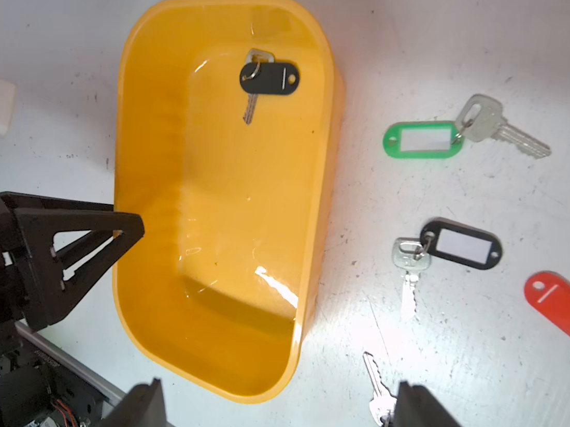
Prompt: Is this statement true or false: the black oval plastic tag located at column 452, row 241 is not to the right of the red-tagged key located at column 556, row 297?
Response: True.

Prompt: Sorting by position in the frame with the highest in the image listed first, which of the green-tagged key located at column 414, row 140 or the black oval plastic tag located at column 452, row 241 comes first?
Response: The green-tagged key.

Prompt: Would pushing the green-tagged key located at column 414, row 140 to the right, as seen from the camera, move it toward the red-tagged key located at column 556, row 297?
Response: Yes.

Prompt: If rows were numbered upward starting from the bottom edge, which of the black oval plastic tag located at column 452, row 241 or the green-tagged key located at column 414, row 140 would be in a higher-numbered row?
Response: The green-tagged key.

